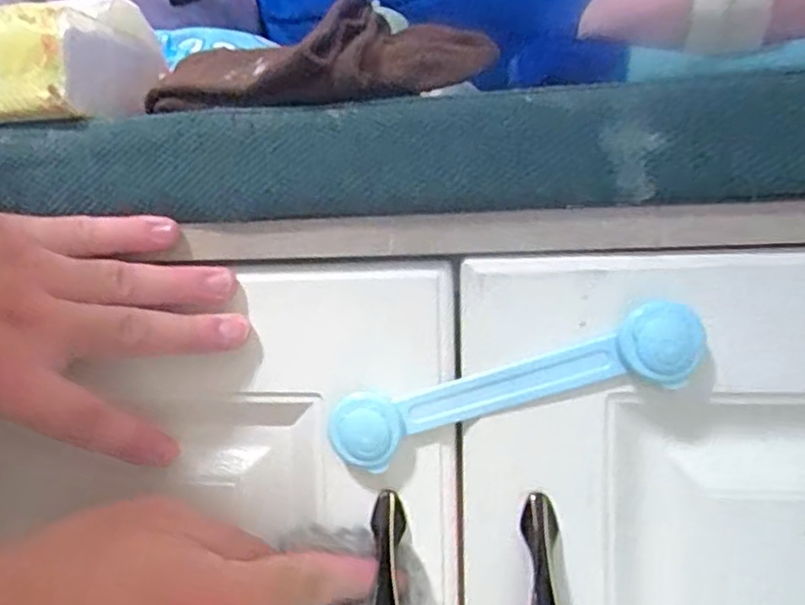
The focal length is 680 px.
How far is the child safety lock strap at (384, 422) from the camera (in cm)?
28.8
